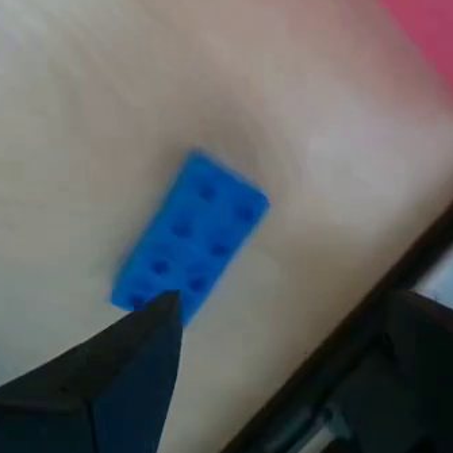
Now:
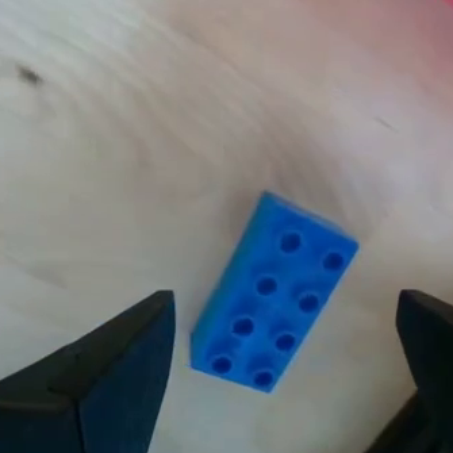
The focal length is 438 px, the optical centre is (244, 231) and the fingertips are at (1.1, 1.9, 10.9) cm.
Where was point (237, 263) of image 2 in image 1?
[166, 211]
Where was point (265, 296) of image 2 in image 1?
[183, 240]
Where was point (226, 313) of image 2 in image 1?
[147, 255]
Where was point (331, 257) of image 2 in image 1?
[246, 211]
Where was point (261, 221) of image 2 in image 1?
[186, 172]
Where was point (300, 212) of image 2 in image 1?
[226, 170]
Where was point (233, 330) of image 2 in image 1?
[149, 269]
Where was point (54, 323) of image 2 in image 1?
out of view
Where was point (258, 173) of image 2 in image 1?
[188, 130]
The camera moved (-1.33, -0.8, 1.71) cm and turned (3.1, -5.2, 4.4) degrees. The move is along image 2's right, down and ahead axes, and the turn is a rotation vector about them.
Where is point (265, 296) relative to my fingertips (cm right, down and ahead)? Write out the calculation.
In image 1: (183, 240)
Lens distortion: small
Corrected for the turn = (183, 240) rotated by (-3.1, 5.2, -4.4) degrees = (225, 267)
Disparity in x = 225 - 265 = -40 px
Pixels from centre = 225 - 244 = -19 px
Depth = (focal length · move right - pixels from centre · move ahead) / disparity = (438 · (-1.33) - (-19) · 1.71) / (-40) = (-582.54 - (-32.49)) / (-40) = -550.05 / (-40) = 13.8 cm
Right of the camera = (x - centre x) · depth / focal length = (265 - 244) · 13.8 / 438 = 0.7 cm
Down from the camera = (y - centre y) · depth / focal length = (296 - 231) · 13.8 / 438 = 2.0 cm
From the fingertips = (right, down, depth) - fingertips = (0.7, 2.0, 13.8) - (1.1, 1.9, 10.9) = (-0.4, 0.1, 2.9) cm
Between the fingers? no
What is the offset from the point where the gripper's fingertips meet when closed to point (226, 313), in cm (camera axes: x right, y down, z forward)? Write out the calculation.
In image 1: (147, 255)
Lens distortion: small
Corrected for the turn = (147, 255) rotated by (-3.1, 5.2, -4.4) degrees = (191, 284)
Disparity in x = 191 - 226 = -35 px
Pixels from centre = 191 - 244 = -53 px
Depth = (focal length · move right - pixels from centre · move ahead) / disparity = (438 · (-1.33) - (-53) · 1.71) / (-35) = (-582.54 - (-90.63)) / (-35) = -491.91 / (-35) = 14.1 cm
Right of the camera = (x - centre x) · depth / focal length = (226 - 244) · 14.1 / 438 = -0.6 cm
Down from the camera = (y - centre y) · depth / focal length = (313 - 231) · 14.1 / 438 = 2.6 cm
From the fingertips = (right, down, depth) - fingertips = (-0.6, 2.6, 14.1) - (1.1, 1.9, 10.9) = (-1.7, 0.7, 3.2) cm
Between the fingers? no
